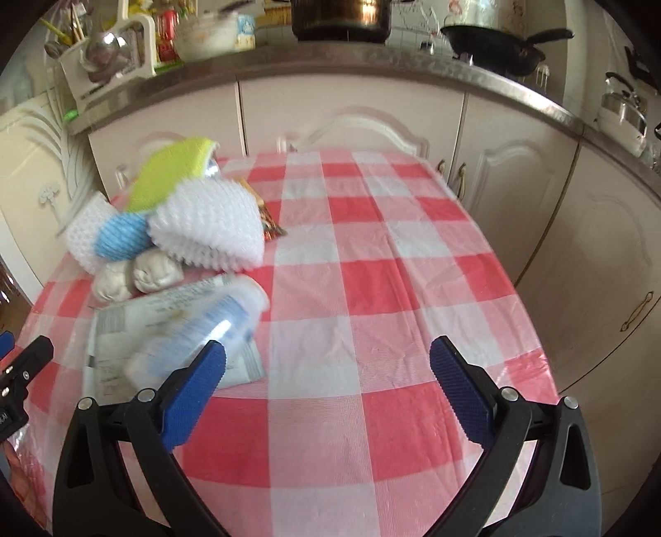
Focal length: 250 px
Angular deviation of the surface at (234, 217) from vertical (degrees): 36
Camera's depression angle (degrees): 45
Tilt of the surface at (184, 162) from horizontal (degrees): 16
